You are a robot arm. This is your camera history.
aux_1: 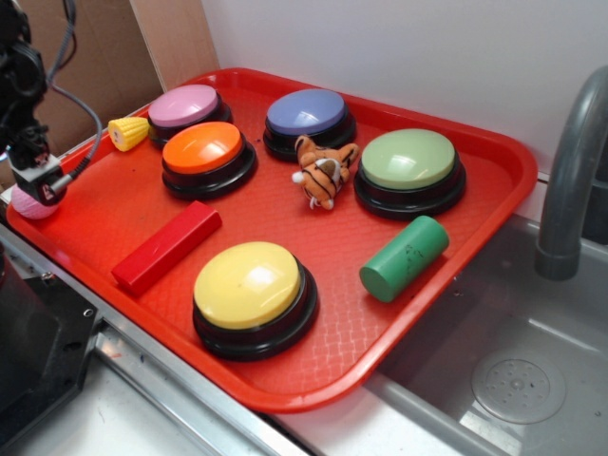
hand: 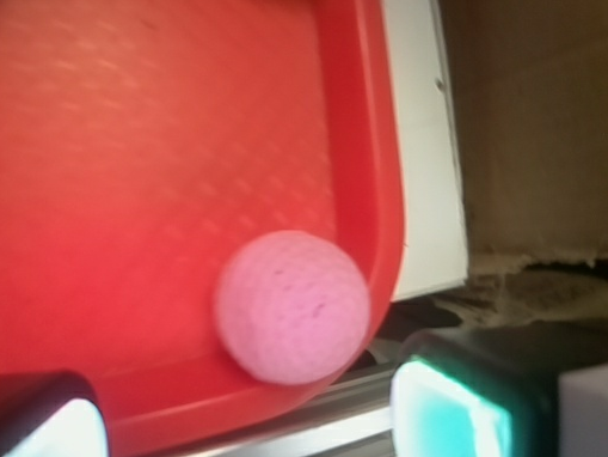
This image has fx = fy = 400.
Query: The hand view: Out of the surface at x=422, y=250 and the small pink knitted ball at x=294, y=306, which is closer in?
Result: the small pink knitted ball at x=294, y=306
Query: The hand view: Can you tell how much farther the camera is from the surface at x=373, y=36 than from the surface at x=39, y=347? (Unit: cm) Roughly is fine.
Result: around 3 centimeters
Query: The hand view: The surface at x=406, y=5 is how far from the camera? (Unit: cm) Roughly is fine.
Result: around 16 centimeters
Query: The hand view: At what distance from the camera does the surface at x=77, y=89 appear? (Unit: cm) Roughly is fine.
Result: around 11 centimeters
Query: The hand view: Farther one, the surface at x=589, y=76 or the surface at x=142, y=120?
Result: the surface at x=589, y=76
